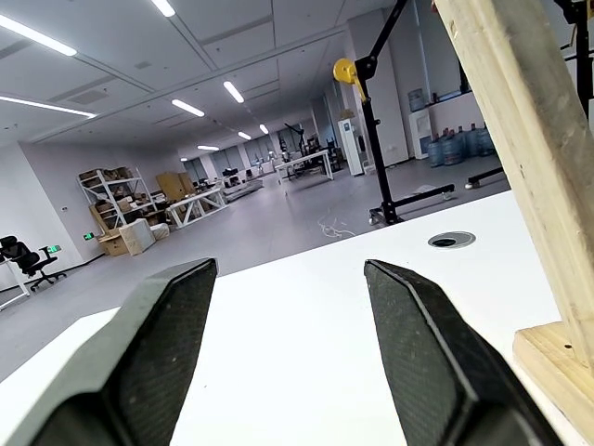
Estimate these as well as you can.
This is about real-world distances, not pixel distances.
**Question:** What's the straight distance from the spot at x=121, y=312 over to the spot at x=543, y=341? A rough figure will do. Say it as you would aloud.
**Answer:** Twenty-three centimetres.

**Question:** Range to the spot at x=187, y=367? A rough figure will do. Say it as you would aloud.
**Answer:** Eight centimetres.

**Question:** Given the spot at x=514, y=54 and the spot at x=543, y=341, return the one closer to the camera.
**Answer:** The spot at x=514, y=54.

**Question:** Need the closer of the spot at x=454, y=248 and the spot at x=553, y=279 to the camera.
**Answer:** The spot at x=553, y=279.

